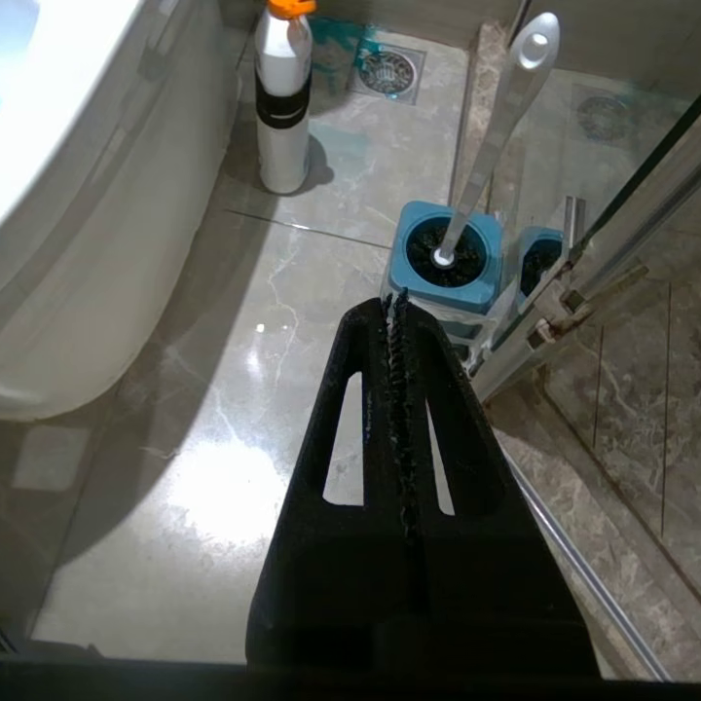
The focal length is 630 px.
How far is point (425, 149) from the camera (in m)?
0.863
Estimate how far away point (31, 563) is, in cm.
64.7
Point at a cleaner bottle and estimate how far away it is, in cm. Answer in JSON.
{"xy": [285, 37], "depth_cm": 59.8}
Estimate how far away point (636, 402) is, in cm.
71.9
